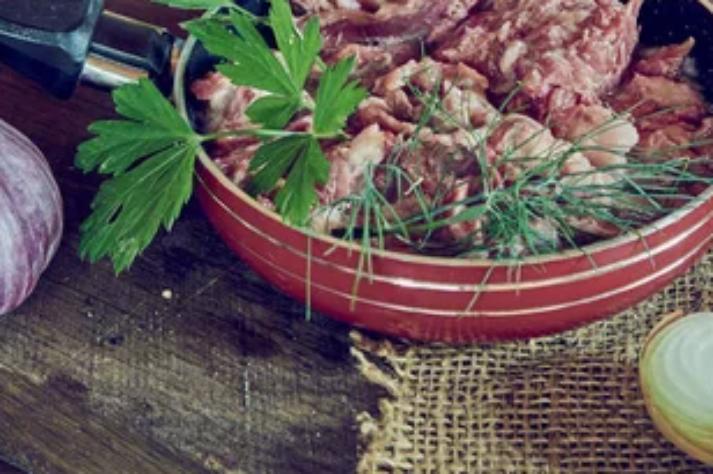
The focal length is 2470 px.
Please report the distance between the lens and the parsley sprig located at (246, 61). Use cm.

58.7

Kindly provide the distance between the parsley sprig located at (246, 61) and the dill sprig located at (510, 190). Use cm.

7.0

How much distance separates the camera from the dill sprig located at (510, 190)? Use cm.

57.7

